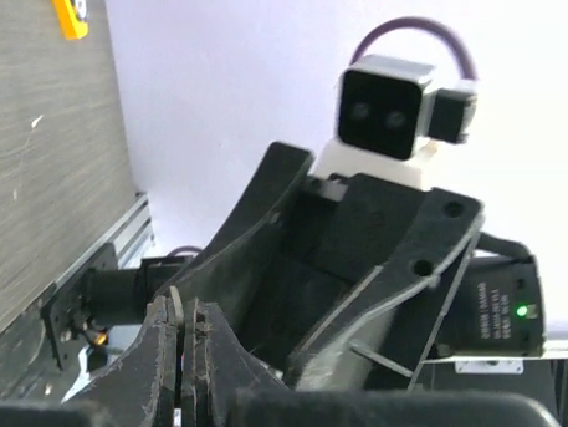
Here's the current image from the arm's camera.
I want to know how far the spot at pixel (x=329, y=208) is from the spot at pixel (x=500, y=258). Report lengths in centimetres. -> Looks like 11.2 centimetres.
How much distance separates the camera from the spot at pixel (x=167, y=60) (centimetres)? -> 78.6 centimetres from the camera.
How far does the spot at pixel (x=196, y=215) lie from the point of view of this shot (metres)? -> Around 0.863 metres.
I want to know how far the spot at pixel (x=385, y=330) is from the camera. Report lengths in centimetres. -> 22.3 centimetres from the camera.
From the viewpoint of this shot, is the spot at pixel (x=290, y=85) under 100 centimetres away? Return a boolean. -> True
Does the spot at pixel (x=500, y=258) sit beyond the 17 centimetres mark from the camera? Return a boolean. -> True
